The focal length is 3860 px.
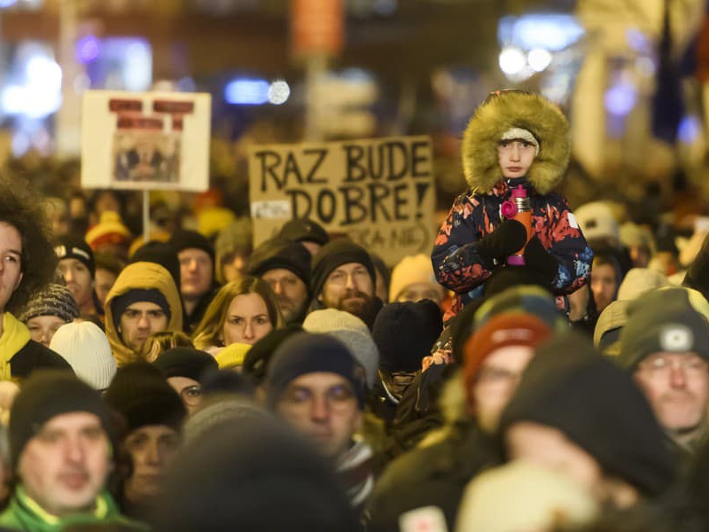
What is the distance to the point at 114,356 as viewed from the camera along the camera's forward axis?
18.7 meters

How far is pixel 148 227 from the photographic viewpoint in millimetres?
25887

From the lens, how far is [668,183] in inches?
1989

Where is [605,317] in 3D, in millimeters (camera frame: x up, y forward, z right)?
(-231, 17228, 1121)

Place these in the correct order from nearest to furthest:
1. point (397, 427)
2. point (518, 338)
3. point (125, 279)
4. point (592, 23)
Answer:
1. point (518, 338)
2. point (397, 427)
3. point (125, 279)
4. point (592, 23)

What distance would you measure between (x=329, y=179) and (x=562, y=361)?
54.1 ft

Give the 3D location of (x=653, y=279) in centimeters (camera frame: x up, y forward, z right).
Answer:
(-7, 2035, 158)

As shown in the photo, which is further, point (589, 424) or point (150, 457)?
point (150, 457)

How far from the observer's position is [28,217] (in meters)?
17.0

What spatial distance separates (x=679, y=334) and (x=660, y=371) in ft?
0.46

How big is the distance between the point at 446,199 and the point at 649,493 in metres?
28.7

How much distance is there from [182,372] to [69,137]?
210ft

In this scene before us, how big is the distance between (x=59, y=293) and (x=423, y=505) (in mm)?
7439

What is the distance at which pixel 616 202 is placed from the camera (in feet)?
116

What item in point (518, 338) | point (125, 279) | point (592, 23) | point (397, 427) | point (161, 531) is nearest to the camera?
point (161, 531)

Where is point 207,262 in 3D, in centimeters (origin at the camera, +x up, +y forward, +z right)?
(2, 2361, -90)

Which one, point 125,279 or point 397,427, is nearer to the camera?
point 397,427

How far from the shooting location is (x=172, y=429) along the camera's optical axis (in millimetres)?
13568

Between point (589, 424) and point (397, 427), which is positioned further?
point (397, 427)

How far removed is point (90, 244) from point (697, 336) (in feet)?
46.7

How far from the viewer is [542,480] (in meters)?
9.22

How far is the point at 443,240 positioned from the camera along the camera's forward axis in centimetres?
1628

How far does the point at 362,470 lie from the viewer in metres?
12.6
